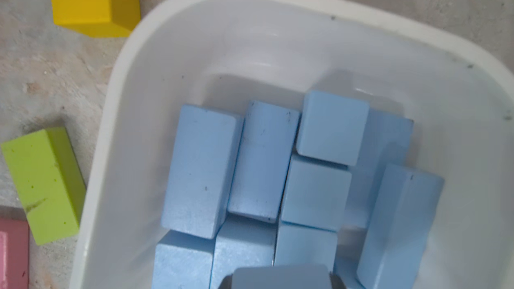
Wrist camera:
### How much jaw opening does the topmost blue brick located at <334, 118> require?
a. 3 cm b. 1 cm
a

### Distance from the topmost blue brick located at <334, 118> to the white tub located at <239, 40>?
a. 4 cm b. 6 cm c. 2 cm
b

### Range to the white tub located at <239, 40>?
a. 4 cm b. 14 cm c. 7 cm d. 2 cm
b

